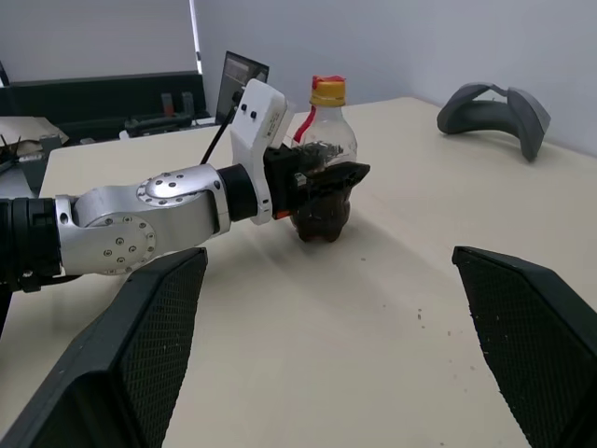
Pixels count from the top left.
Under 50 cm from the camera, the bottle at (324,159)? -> yes
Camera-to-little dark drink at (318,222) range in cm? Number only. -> 36.9
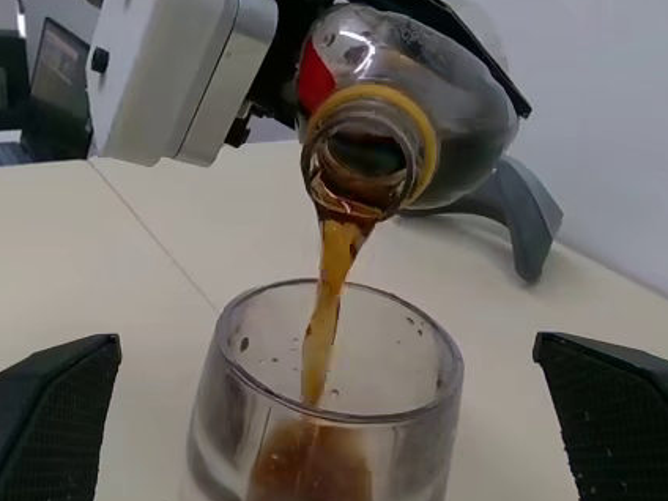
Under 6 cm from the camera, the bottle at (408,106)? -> no
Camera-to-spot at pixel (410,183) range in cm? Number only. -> 13.8
